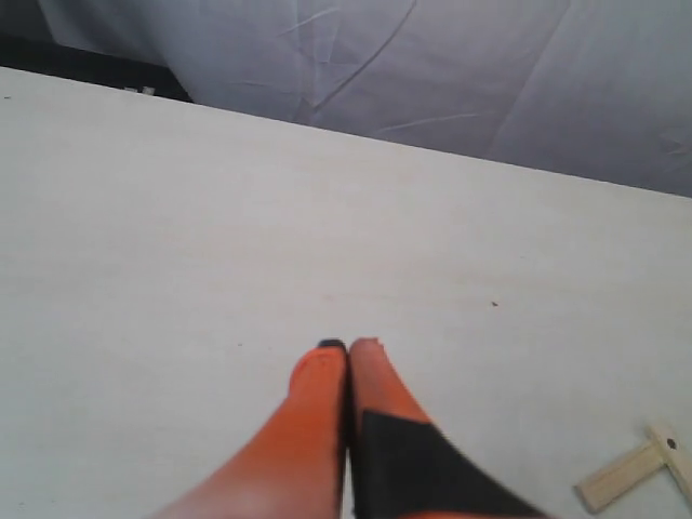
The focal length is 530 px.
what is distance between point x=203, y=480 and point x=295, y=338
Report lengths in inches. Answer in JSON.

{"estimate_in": 4.5}

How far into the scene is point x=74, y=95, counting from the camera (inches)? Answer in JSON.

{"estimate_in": 19.8}

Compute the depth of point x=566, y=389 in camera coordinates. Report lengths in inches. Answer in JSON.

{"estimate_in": 17.0}

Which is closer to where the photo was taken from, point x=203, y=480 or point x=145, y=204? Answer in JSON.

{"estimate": "point x=203, y=480"}

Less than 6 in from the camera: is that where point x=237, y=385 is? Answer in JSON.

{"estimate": false}

